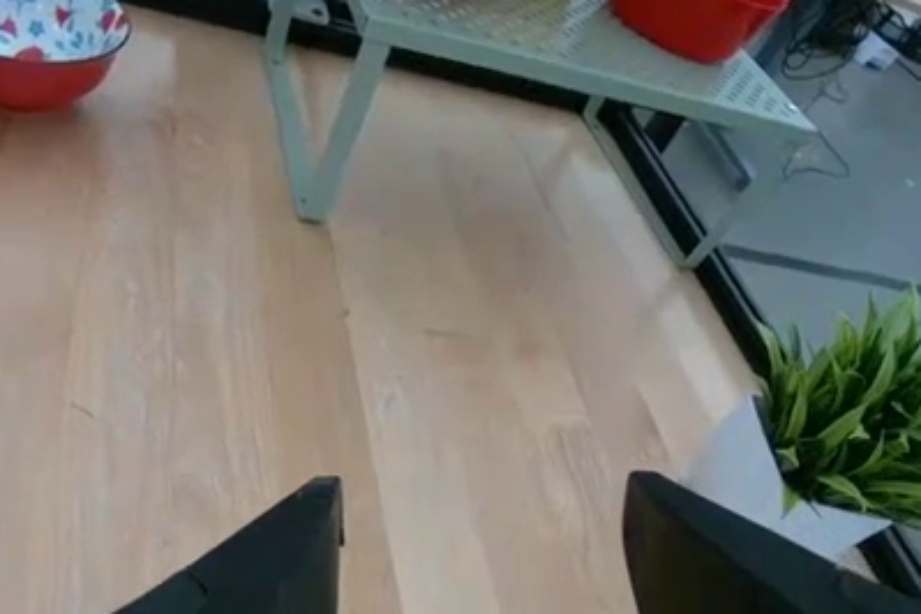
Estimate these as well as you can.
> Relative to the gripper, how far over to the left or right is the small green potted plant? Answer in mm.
right: 184 millimeters
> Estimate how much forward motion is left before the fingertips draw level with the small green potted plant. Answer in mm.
196 millimeters
